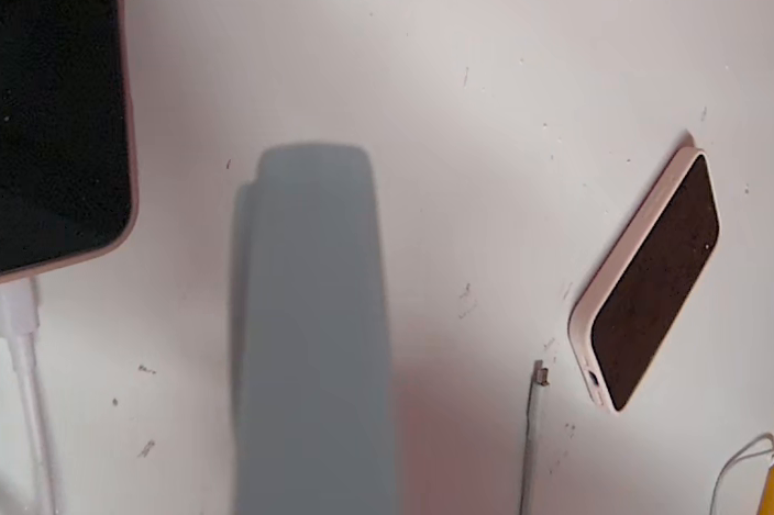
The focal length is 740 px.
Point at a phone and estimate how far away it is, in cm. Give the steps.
Pixel: (639, 289)
Endpoints: (586, 384), (706, 165)
Apparent size = √((706 − 586)² + (384 − 165)²) = 250 px
True size ≈ 15.2 cm
Depth = focal length × true size / apparent size = 740 × 15.2 / 250 = 45.0 cm
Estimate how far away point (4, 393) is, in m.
0.206
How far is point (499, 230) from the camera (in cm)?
34.6
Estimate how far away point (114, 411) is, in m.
0.229
